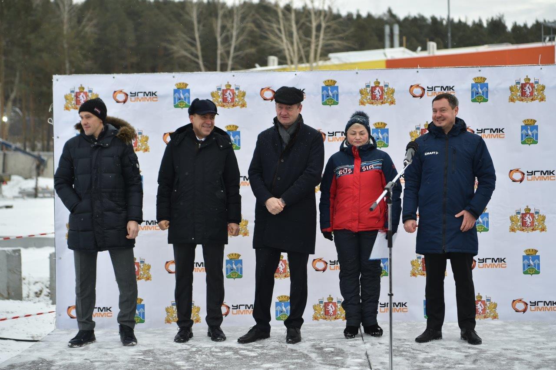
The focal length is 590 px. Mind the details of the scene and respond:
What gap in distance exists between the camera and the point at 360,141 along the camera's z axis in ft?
14.9

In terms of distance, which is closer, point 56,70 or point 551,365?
point 551,365

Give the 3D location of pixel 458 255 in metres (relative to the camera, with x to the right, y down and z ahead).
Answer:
(1.31, 0.52, 4.33)

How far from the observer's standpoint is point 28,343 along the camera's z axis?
500 centimetres

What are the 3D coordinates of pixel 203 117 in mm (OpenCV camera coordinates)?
(-573, -518, 4531)

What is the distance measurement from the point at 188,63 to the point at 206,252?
120ft

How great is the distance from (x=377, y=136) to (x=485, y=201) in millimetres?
1255

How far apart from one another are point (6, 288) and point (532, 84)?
6.37 m

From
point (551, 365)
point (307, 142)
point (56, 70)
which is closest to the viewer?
point (551, 365)

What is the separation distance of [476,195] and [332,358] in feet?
5.08

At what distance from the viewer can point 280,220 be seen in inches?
173

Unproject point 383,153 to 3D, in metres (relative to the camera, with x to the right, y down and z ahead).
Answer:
(0.81, -0.25, 4.58)

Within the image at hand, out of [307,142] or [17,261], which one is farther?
[17,261]

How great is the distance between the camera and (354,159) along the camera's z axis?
4578mm

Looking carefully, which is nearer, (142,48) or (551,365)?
(551,365)

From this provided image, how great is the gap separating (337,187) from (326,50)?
129 ft

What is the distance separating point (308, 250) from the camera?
443cm

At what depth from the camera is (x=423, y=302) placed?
5.15 meters

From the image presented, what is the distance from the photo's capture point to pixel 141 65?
43312 mm

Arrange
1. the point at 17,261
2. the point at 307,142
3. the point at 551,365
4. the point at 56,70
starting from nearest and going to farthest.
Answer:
the point at 551,365 < the point at 307,142 < the point at 17,261 < the point at 56,70

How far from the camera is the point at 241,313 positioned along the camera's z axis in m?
5.19

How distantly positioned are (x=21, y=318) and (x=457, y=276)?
4493 millimetres

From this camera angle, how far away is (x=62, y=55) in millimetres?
37000
